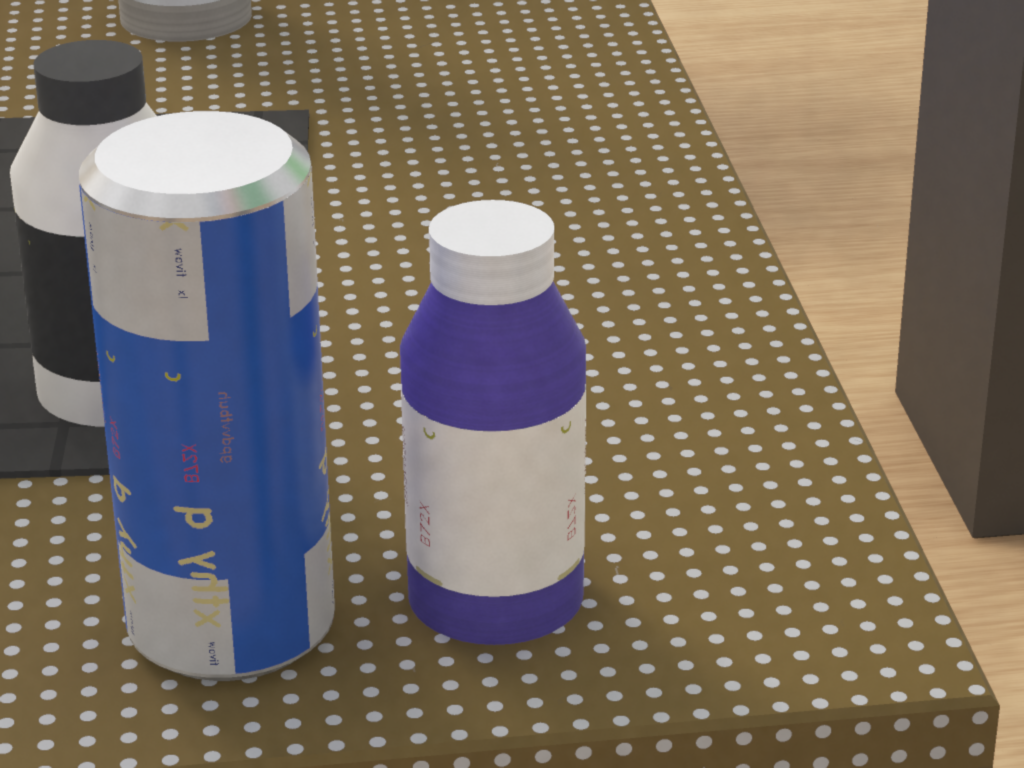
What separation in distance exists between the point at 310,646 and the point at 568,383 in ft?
0.31

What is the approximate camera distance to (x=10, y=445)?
0.69 metres

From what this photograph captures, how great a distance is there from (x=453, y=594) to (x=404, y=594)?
0.091 ft

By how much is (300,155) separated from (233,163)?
17 mm

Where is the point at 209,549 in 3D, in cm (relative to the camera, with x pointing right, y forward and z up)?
(-7.2, 57.6, -3.9)

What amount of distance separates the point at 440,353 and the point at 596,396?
0.15 m

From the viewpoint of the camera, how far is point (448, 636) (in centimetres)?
61.6

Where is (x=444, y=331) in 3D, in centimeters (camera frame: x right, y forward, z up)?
(-1.6, 57.9, 1.3)

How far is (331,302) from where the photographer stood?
0.77 meters

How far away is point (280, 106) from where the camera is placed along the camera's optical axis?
90.7cm

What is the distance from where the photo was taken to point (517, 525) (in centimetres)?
59.6

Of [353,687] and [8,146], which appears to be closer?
[353,687]

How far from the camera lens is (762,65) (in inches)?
115.93

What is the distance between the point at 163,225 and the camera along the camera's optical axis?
0.53m

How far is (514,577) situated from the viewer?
1.980 feet

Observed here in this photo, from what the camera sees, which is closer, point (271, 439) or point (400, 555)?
point (271, 439)

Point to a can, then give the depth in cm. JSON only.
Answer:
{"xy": [212, 389], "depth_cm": 55.4}

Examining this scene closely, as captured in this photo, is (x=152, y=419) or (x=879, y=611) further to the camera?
(x=879, y=611)
